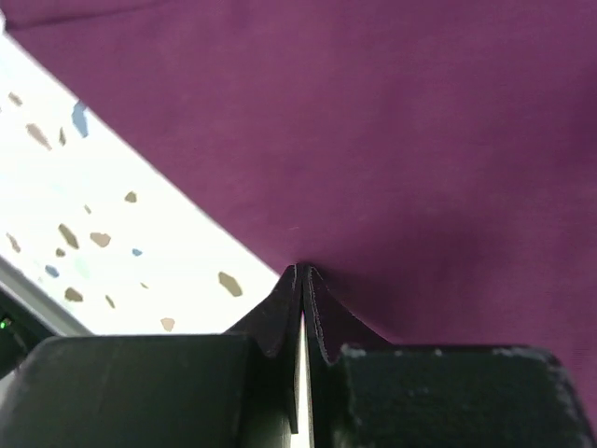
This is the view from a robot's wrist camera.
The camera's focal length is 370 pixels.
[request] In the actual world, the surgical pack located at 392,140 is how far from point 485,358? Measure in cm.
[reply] 9.9 centimeters
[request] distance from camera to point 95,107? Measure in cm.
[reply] 18.7 centimeters
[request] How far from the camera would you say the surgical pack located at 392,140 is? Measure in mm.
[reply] 122 millimeters
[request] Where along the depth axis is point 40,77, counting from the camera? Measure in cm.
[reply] 19.5 centimeters
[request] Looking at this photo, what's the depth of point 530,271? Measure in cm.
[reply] 12.4 centimeters
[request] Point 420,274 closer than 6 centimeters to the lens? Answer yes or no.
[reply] no
